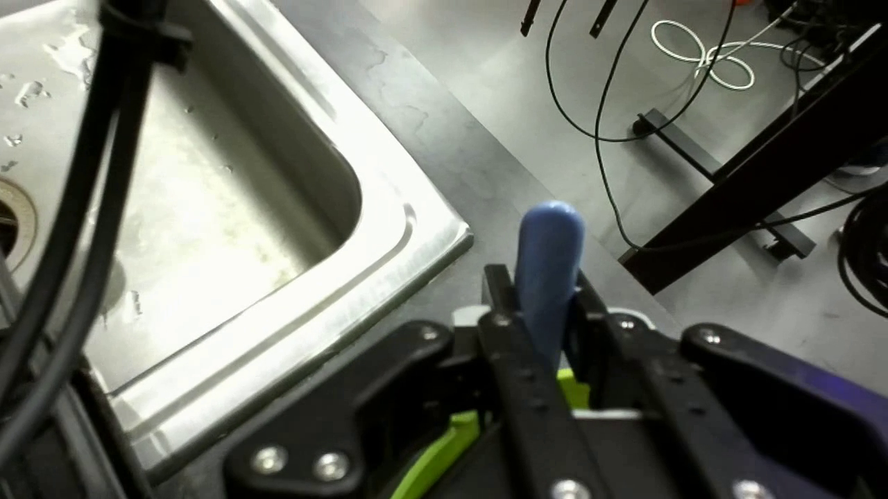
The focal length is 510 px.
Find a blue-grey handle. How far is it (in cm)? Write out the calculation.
Location: (550, 236)
Edges: (516, 279), (574, 288)
Apparent size = sqrt((574 - 516)**2 + (288 - 279)**2) = 59 px
True size ~ 1.7 cm
Distance = focal length * true size / apparent size = 510 * 1.7 / 59 = 14.7 cm
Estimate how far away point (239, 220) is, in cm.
41.4
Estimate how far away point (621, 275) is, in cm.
31.1
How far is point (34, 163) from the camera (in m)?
0.42
